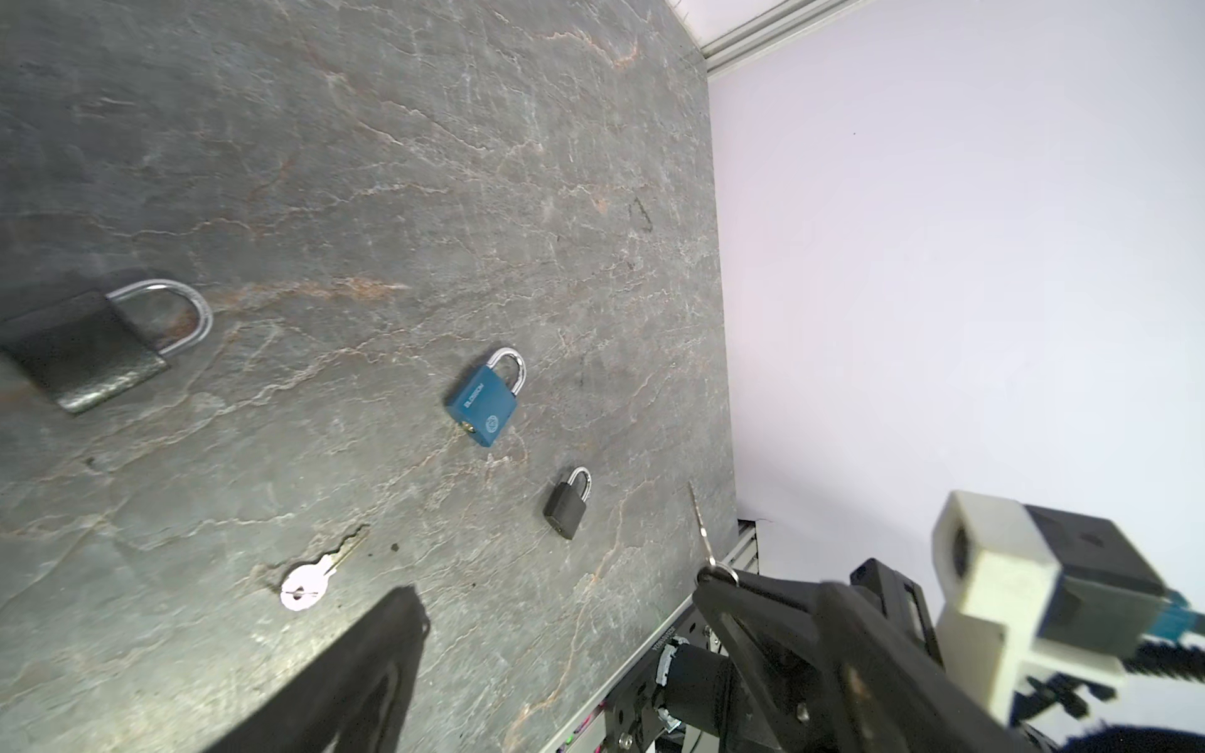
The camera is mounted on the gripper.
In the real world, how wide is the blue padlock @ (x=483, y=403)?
about 36 mm
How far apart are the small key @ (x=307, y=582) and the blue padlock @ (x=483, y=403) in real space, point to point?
about 117 mm
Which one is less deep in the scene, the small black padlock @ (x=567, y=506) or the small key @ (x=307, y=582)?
the small key
